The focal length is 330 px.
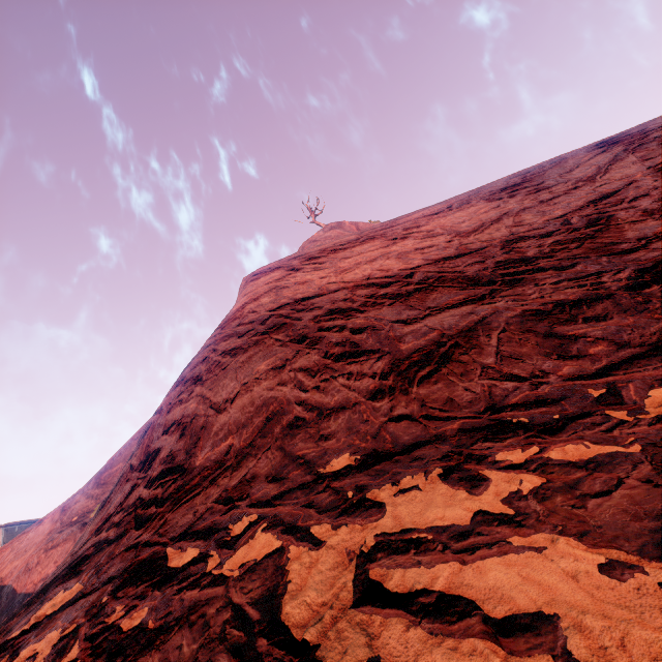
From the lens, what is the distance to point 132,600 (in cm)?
243

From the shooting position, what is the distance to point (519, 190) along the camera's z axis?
894 cm

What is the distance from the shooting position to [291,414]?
414cm

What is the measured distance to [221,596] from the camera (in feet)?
6.66

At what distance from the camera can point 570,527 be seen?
149 cm

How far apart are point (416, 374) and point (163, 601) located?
2885mm

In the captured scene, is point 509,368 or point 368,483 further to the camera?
point 509,368

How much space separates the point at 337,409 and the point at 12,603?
17.1 metres

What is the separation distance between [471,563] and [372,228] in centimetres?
1191

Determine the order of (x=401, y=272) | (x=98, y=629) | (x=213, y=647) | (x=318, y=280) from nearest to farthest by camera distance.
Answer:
(x=213, y=647) → (x=98, y=629) → (x=401, y=272) → (x=318, y=280)

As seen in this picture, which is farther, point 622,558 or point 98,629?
point 98,629

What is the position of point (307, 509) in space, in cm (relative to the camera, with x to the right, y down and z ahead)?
(-18, 138, 256)

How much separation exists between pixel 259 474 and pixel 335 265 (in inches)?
243

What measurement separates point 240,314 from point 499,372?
608 cm

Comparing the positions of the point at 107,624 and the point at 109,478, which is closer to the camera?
the point at 107,624

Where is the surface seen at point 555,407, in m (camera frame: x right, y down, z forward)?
(1.75, 0.59, 2.57)

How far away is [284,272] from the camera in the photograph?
970cm

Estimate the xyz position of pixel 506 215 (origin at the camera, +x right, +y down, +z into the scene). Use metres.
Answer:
(4.16, -2.74, 7.86)

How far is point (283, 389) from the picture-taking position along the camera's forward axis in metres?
4.58

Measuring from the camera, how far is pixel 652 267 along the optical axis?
378 centimetres

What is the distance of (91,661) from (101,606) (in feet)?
2.05

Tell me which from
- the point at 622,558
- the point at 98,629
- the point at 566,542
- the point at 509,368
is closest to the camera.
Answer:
the point at 622,558

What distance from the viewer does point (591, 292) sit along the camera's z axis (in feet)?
12.4
